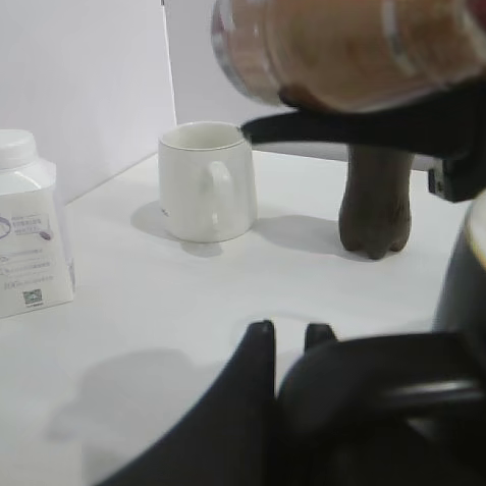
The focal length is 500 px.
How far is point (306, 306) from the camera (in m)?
0.368
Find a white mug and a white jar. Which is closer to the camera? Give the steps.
White mug: pixel (208, 193), depth ≈ 42.1 cm
White jar: pixel (13, 213), depth ≈ 32.7 cm
Comparison: 32.7 < 42.1
Closer to the camera: white jar
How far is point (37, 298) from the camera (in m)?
0.358
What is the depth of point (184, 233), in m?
0.448
